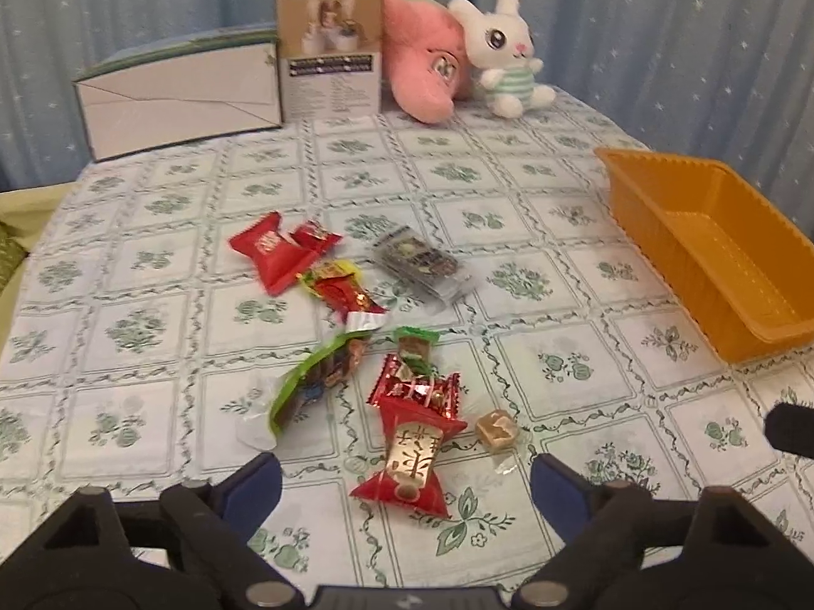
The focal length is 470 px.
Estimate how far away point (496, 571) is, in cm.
21.8
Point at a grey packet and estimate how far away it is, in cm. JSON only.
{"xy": [424, 262], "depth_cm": 34.4}
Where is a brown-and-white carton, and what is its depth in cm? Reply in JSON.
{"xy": [330, 51], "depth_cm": 50.7}
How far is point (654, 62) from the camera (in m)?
0.743
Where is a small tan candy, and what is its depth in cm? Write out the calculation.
Position in the image: (498, 429)
Edges: (479, 440), (516, 422)
Size in the image = √((516 − 479)² + (440 − 422)²) = 41 px
Real size ≈ 2.4 cm
Distance from the camera = focal length × real size ÷ size in the image = 470 × 2.4 ÷ 41 = 27.5 cm
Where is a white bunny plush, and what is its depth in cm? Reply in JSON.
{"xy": [506, 54], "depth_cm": 53.6}
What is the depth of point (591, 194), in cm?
47.2
